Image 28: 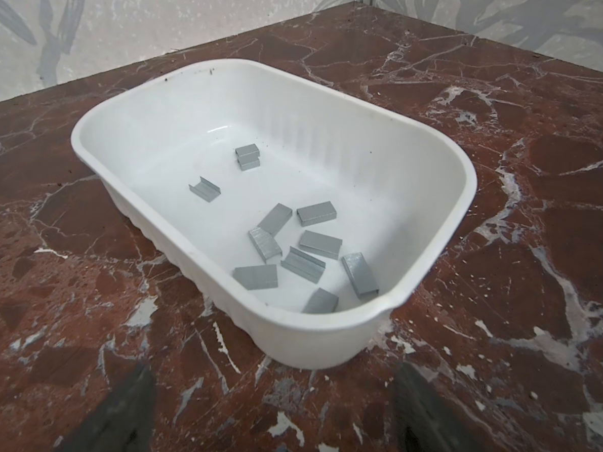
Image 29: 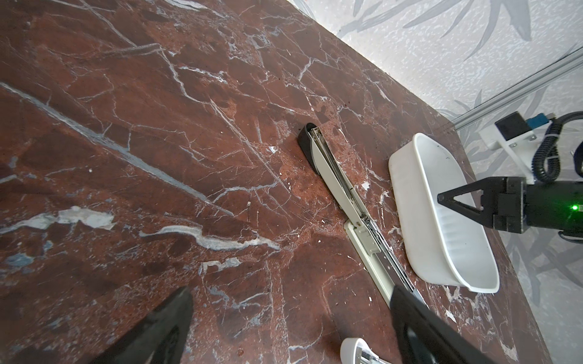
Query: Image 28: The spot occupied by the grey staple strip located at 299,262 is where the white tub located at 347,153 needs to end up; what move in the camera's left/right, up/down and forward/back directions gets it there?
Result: Left 41 millimeters; down 71 millimeters; back 47 millimeters.
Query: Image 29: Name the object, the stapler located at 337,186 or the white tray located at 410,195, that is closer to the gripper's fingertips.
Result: The stapler.
